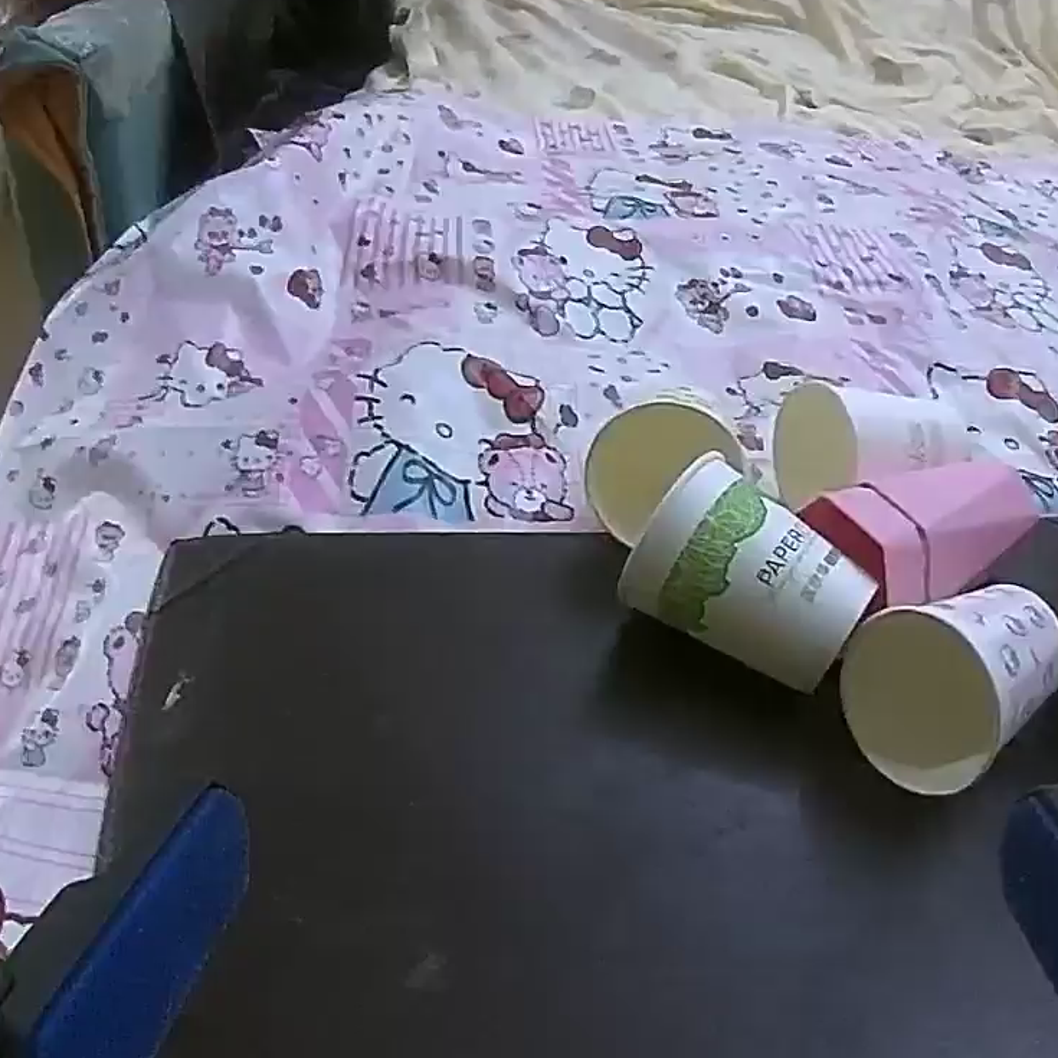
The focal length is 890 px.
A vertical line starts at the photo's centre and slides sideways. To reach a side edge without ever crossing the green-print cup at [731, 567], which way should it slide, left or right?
left

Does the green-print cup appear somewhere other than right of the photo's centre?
no

